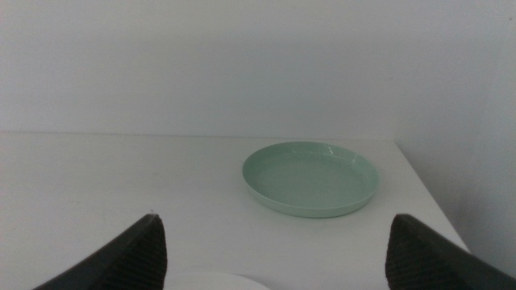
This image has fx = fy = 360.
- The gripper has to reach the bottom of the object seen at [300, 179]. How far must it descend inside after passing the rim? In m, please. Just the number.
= 0.014
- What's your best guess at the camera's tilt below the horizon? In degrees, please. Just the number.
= 25
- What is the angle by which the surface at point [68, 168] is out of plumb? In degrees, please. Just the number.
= 90
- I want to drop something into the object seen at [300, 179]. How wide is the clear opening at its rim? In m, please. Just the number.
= 0.175
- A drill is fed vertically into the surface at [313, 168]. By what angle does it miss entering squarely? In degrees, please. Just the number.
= 1
